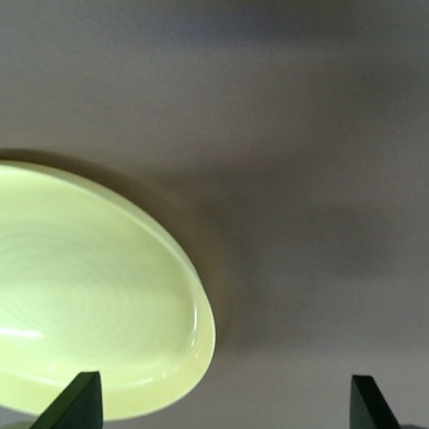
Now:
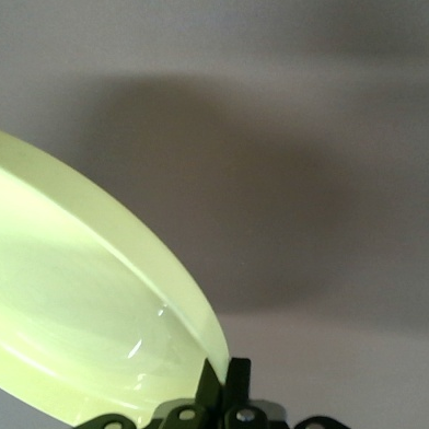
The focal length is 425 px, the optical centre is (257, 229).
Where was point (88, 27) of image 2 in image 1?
out of view
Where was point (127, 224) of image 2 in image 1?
moved
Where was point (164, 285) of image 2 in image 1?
moved
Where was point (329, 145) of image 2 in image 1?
[186, 102]
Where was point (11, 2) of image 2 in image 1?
out of view
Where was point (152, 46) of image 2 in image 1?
out of view
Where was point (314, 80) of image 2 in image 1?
[140, 3]
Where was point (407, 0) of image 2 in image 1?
out of view
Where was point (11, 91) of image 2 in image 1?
out of view
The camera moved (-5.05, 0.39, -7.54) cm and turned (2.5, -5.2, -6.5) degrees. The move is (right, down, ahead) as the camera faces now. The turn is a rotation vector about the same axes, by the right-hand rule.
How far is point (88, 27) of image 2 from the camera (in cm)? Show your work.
Same point in image 1: out of view, so can't triangulate
Depth by eye ≈ 24.0 cm
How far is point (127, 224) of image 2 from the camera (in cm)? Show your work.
Same point in image 1: it moved, so can't triangulate
Depth by eye ≈ 11.9 cm
